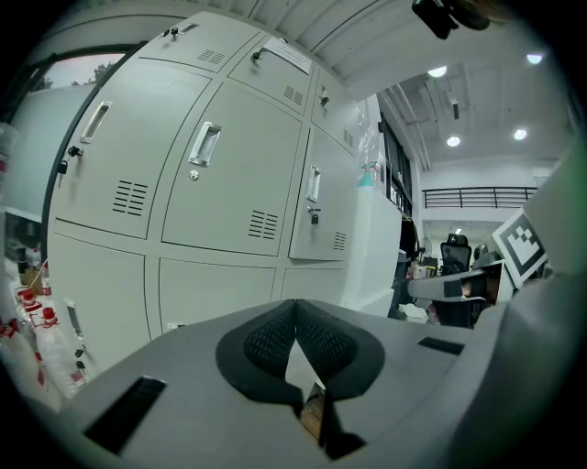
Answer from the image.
**Question:** distance from camera to the surface at <365, 218>?
**Answer:** 21.5 inches

**Question:** Work out which of the surface at <195, 125> and the surface at <342, 153> is closer to the camera.
**Answer:** the surface at <195, 125>

**Question:** the camera and the surface at <248, 176> more than 5 inches apart?
**Answer:** yes

**Question:** Depth of the surface at <363, 224> from the viewer?
**Answer:** 21.5 inches

**Question:** What's the range from the camera to the surface at <315, 118>?
**Answer:** 16.2 inches

**Question:** The surface at <290, 118> — depth?
**Answer:** 13.8 inches

